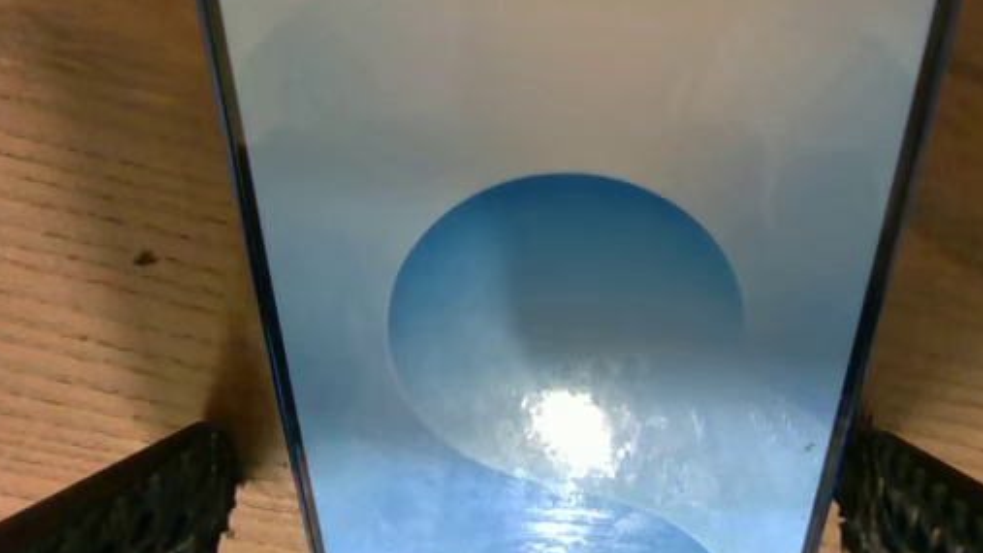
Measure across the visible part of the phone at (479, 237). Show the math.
True size ≈ 7.7 cm
Edge pixels: (247, 237), (894, 237)
Size in pixels = 894 − 247 = 647 px
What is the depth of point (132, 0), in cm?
7.2
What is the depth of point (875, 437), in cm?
8.8
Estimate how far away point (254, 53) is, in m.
0.068
